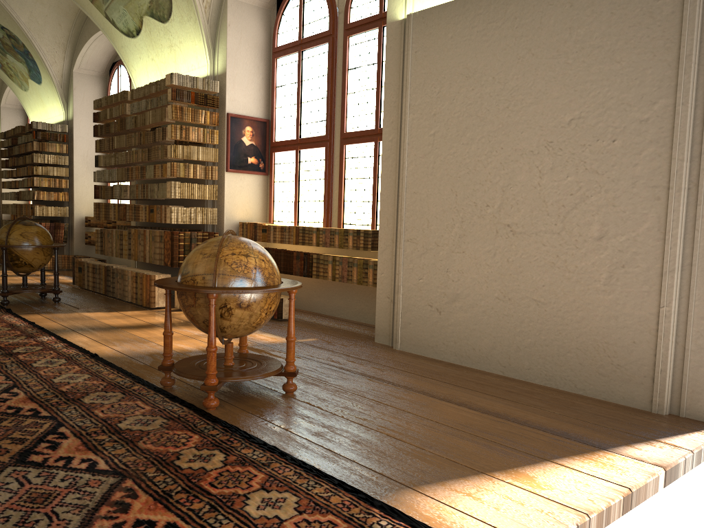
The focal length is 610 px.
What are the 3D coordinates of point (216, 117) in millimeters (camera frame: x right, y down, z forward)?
(-2288, -2693, 10326)

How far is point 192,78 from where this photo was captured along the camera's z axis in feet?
32.8

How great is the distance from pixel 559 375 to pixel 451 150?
8.73 feet

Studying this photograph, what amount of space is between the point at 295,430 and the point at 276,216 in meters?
6.91

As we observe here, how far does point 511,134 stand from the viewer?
20.3ft

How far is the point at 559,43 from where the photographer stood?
575 cm

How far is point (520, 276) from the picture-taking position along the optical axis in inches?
242

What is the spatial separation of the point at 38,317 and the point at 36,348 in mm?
2364

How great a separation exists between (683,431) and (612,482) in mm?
1412

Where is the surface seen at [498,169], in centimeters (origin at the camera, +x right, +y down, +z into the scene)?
(152, -110, 630)

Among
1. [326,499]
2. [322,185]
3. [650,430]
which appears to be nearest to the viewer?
[326,499]

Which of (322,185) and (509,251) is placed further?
(322,185)

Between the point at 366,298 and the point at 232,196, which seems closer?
the point at 366,298

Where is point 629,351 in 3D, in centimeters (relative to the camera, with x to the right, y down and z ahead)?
(244, 66, 537)

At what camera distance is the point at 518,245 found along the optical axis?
6163mm

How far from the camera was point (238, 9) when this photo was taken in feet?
34.2

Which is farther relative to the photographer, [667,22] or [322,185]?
[322,185]

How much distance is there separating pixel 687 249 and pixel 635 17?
203cm

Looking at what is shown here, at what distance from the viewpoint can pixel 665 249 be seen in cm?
510

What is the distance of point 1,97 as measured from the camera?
71.4 ft

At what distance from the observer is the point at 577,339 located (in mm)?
5720

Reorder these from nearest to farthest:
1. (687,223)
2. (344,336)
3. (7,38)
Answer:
(687,223) → (344,336) → (7,38)

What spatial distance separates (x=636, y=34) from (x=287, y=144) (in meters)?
6.42
